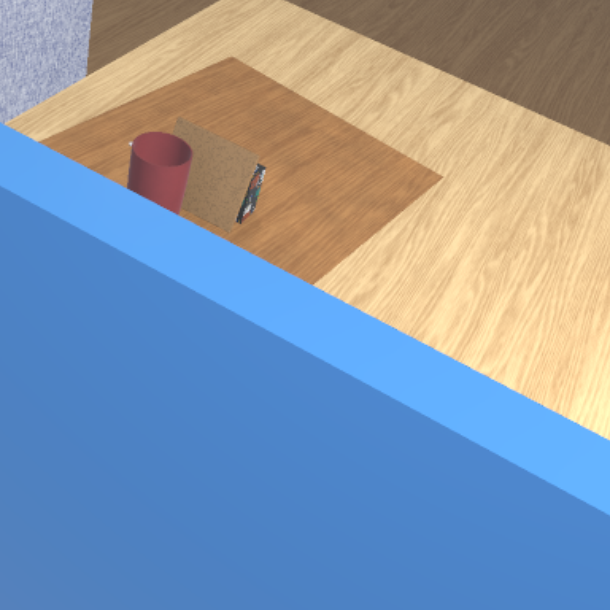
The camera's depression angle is 41 degrees.
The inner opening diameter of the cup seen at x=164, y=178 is 5.4 centimeters.
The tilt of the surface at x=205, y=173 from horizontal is 71 degrees.
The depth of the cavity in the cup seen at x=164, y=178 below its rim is 7.4 centimeters.
